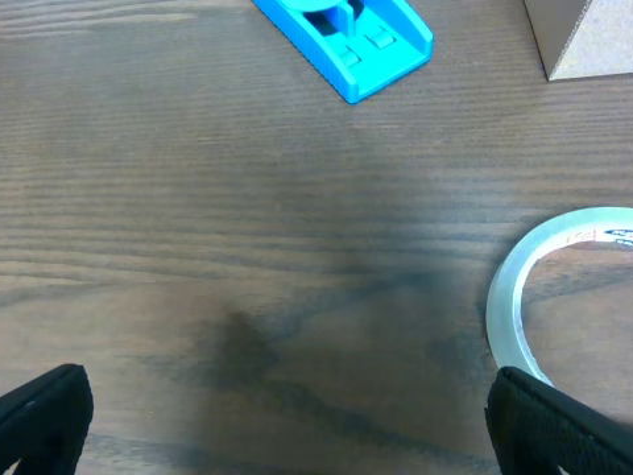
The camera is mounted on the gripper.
> What's the depth of point <500, 341> in this frame?
about 6.3 inches
> How far is point <48, 62> from where the picture was taken?
about 10.5 inches
> From where this photo was taken, how far away is point <183, 425>?
about 6.5 inches
> Which is farther out, point <191, 256> or point <131, 411>?
point <191, 256>
> Tell me how far it is between point <191, 256> and point <248, 231>.
about 1.1 inches
> Estimate depth: point <248, 231>.
about 7.8 inches
> Distance from point <131, 411> to point <500, 341>?
about 5.8 inches
> i need the depth for point <114, 201>
about 8.4 inches
